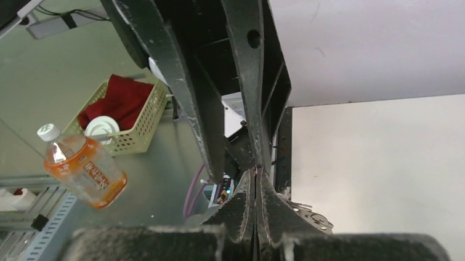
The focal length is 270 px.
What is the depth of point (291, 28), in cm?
62.2
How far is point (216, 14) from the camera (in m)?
0.155
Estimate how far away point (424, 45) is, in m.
0.618
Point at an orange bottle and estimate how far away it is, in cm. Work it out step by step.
Position in the image: (79, 163)
Endpoints: (38, 130), (118, 194)
Apparent span = sqrt((118 - 38)^2 + (194 - 130)^2) = 102 px
Actual span: about 19.5 cm
Distance = focal length * actual span / apparent span = 270 * 19.5 / 102 = 51.6 cm
